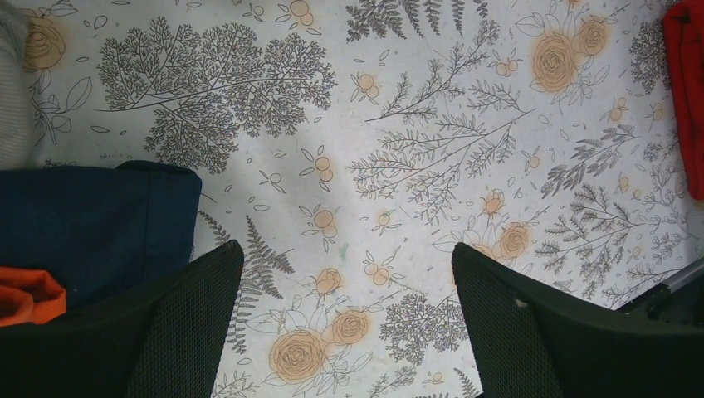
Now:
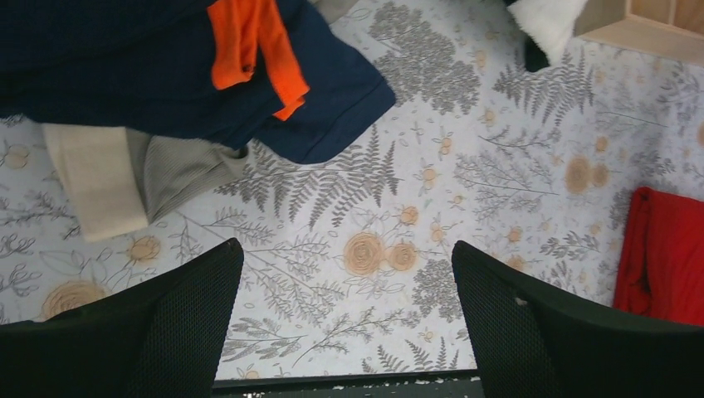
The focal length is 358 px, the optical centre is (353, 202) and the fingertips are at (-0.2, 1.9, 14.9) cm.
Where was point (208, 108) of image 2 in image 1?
out of view
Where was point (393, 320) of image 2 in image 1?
[380, 391]
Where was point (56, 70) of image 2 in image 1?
out of view
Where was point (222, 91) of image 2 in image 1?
out of view
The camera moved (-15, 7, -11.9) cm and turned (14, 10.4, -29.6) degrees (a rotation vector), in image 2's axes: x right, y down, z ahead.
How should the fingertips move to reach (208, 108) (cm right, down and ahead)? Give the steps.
Same point in image 1: out of view, so can't triangulate
Depth ≈ 21.8 cm
Right of the camera = (x - centre x) * depth / focal length = (208 - 353) * 21.8 / 358 = -8.8 cm
Down from the camera = (y - centre y) * depth / focal length = (108 - 202) * 21.8 / 358 = -5.7 cm
Offset = (right, down, depth) - fingertips = (-8.8, -5.7, 21.8) - (-0.2, 1.9, 14.9) = (-8.6, -7.6, 6.9) cm
If I closed now, would that point be between the fingertips? no
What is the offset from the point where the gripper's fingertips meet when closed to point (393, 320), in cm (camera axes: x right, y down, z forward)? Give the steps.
Same point in image 1: (380, 391)
Lens distortion: small
With the camera's turn undone = (380, 391) rotated by (-14, -10.4, 29.6) degrees = (172, 494)
Disparity in x = 172 - 393 = -221 px
Pixels from centre = 172 - 353 = -181 px
Depth = (focal length * move right - pixels from centre * move ahead) / disparity = (358 * (-15) - (-181) * (-11.9)) / (-221) = (-5370 - 2153.9) / (-221) = -7523.9 / (-221) = 34.0 cm
Right of the camera = (x - centre x) * depth / focal length = (393 - 353) * 34.0 / 358 = 3.8 cm
Down from the camera = (y - centre y) * depth / focal length = (320 - 202) * 34.0 / 358 = 11.2 cm
Offset = (right, down, depth) - fingertips = (3.8, 11.2, 34.0) - (-0.2, 1.9, 14.9) = (4.0, 9.3, 19.1) cm
If I closed now, would that point be between the fingertips? no
